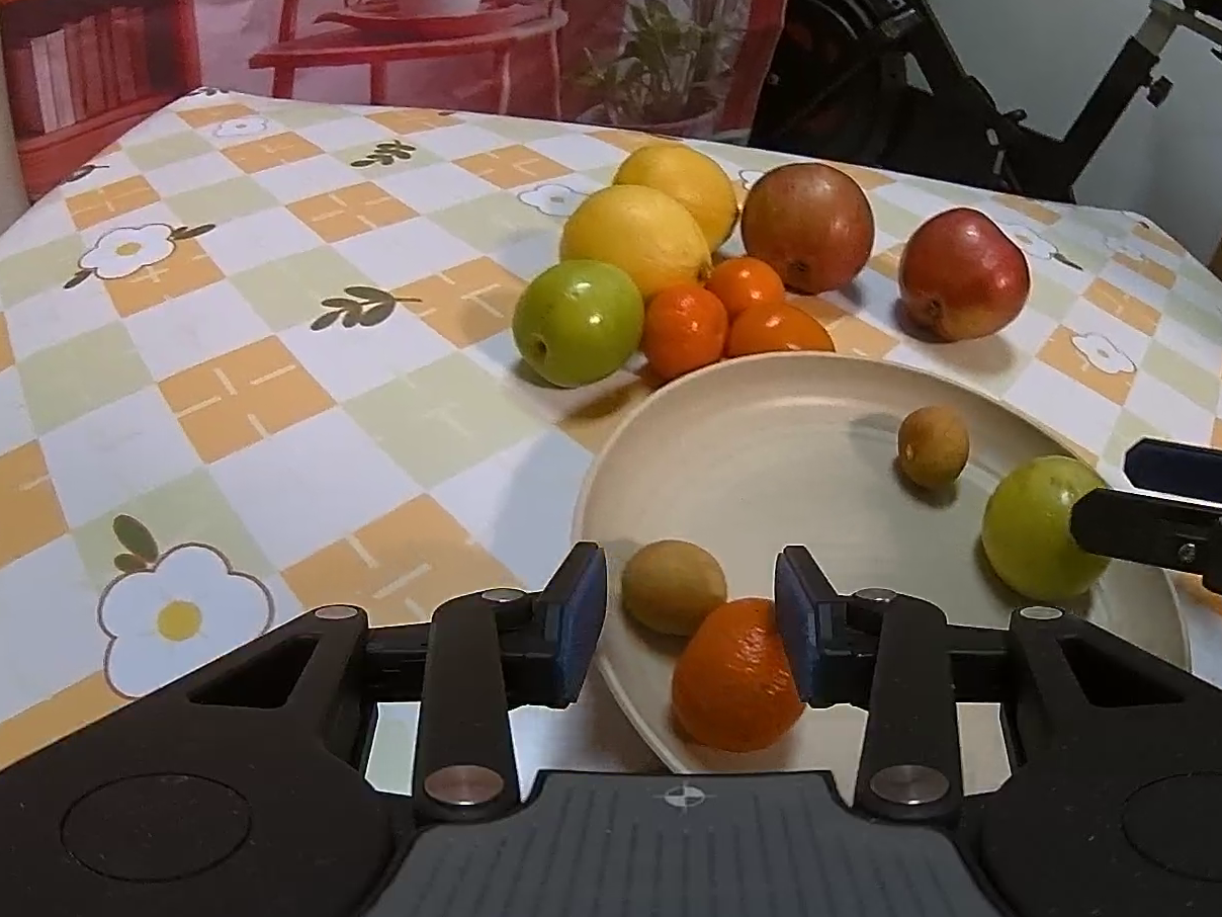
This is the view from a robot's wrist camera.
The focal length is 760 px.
1. How wide is the green apple @ 580,318, for grasping purposes? No need to be exact.
5 cm
